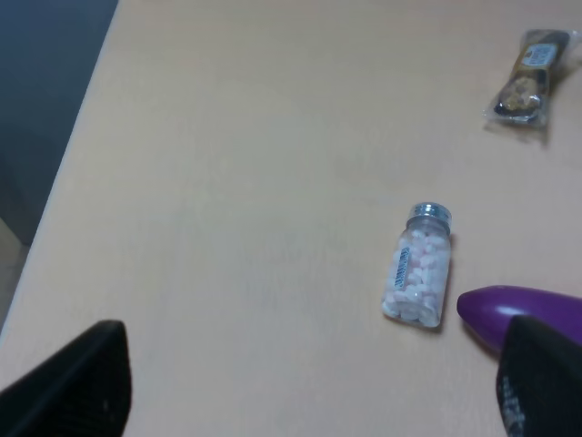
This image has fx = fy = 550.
- lateral correction for the pale pill bottle at (x=413, y=299): Right.
- gripper advance needed to reach the pale pill bottle at (x=413, y=299): 8.9 inches.
